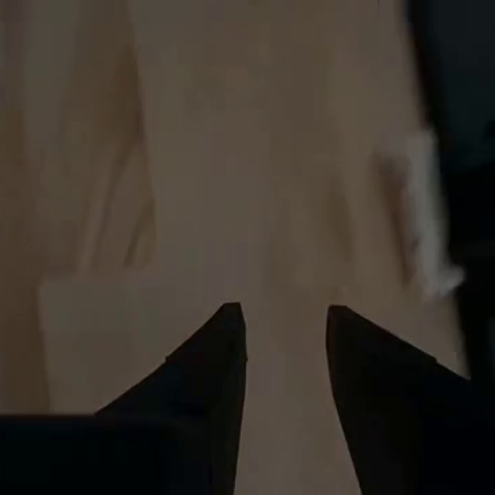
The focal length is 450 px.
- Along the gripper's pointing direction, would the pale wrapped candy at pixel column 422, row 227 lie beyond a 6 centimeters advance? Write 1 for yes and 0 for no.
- 1
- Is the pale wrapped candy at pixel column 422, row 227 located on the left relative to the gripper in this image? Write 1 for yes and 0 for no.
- 0
